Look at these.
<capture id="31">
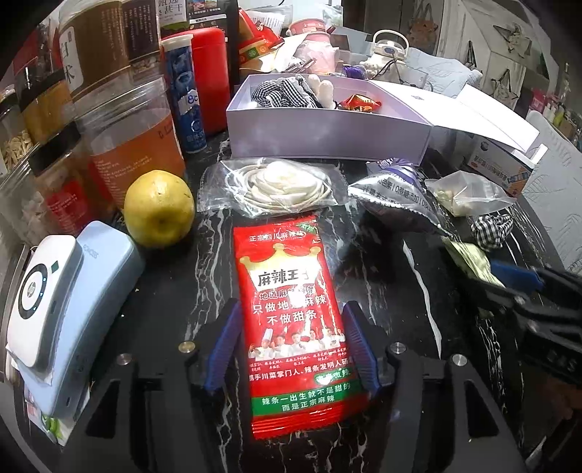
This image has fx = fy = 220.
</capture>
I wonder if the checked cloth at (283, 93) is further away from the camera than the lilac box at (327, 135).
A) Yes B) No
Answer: A)
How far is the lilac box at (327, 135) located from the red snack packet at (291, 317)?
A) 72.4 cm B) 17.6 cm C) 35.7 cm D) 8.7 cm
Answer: B)
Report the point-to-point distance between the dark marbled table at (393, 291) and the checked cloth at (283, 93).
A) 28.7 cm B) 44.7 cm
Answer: A)
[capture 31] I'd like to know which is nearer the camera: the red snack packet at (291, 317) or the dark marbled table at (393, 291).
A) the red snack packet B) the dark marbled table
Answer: A)
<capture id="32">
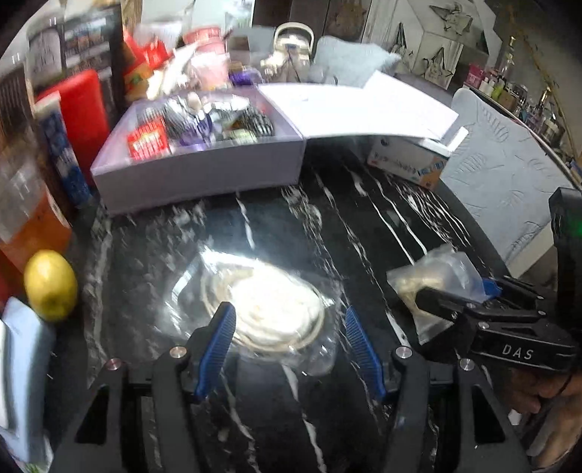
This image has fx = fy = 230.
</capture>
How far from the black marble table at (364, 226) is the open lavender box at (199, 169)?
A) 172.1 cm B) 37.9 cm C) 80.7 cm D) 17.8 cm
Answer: D)
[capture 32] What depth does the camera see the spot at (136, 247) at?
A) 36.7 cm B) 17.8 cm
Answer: B)
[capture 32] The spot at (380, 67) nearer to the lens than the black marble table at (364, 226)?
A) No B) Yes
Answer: A)
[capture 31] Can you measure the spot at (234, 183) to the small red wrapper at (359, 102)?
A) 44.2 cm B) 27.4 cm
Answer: B)
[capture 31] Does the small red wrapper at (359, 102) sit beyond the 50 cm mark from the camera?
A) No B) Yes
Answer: A)
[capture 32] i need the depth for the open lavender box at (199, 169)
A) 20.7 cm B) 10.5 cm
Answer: A)
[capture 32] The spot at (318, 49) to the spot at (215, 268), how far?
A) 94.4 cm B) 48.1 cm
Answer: A)
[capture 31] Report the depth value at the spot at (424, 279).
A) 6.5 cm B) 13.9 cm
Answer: B)
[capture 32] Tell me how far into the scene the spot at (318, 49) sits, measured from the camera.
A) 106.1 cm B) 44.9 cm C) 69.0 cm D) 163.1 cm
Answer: C)
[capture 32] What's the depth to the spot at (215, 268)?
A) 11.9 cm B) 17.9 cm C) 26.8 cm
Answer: B)
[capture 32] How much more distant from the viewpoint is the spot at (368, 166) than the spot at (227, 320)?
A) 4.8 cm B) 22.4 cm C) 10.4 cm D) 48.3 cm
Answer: B)
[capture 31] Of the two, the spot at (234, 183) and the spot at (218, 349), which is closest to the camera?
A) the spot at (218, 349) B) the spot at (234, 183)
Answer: A)
